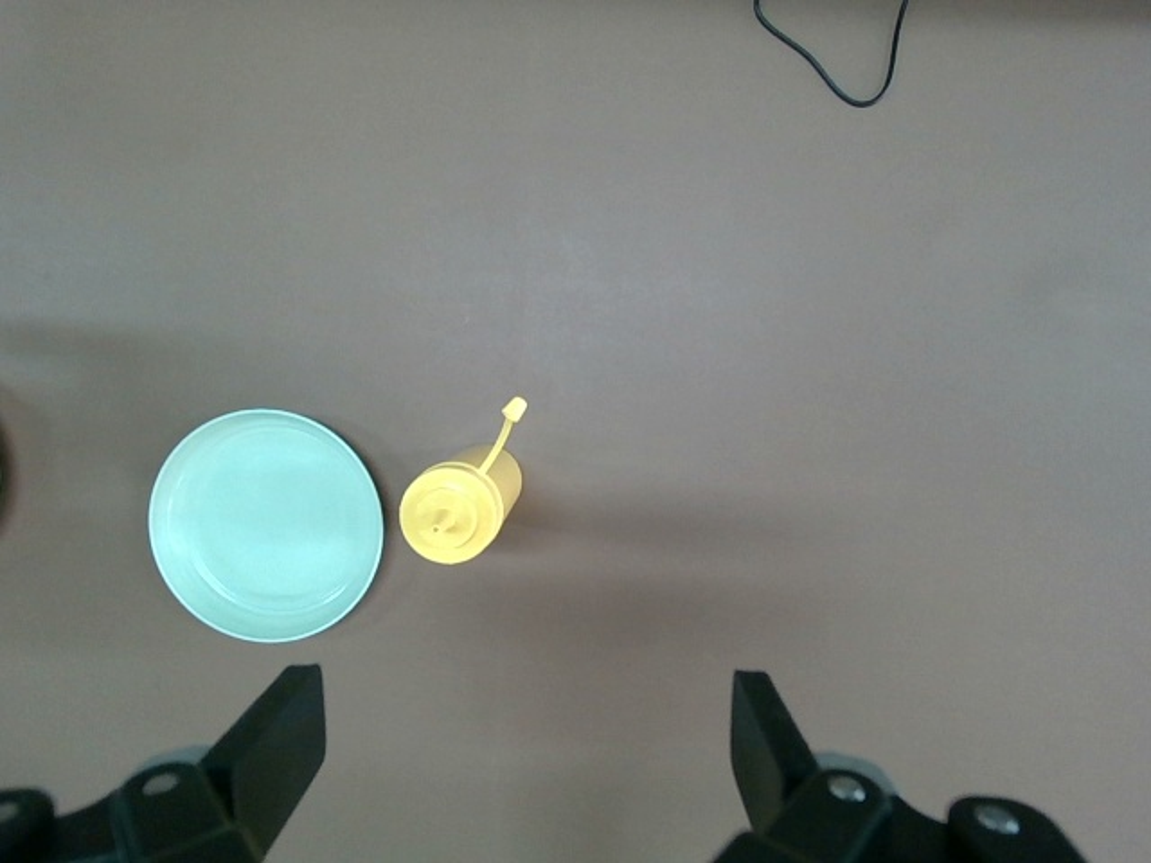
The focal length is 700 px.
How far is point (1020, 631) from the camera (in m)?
0.604
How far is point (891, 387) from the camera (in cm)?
58.9
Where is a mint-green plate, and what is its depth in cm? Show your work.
Position in the image: (265, 513)
Edge pixels: (150, 525), (383, 525)
Size in pixels = 383 - 150 = 233 px
Physical size ~ 19.6 cm
Distance = focal length * physical size / size in pixels = 700 * 19.6 / 233 = 58.9 cm
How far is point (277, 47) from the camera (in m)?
0.574
